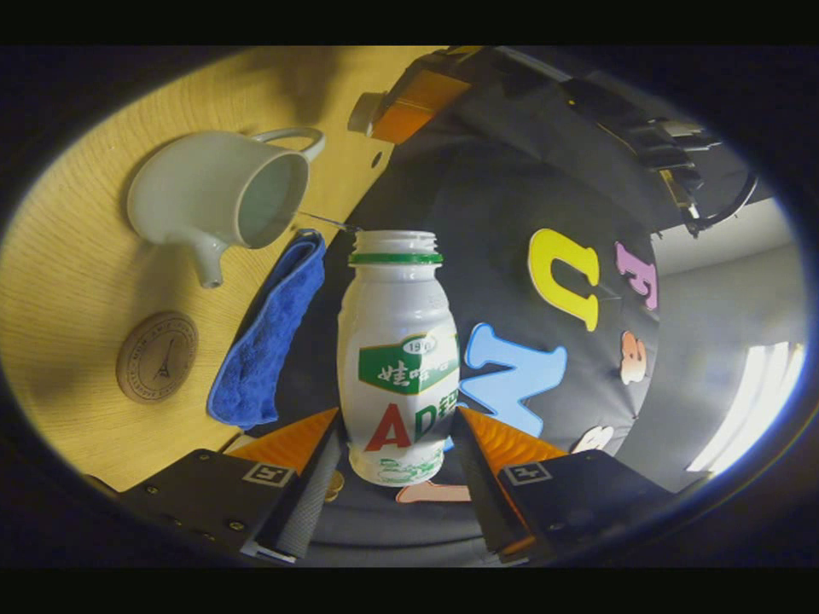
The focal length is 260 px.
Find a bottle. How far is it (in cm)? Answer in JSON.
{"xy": [397, 325], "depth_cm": 10.0}
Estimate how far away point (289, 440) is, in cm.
10.2
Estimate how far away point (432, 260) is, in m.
0.10
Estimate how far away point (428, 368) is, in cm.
10.5
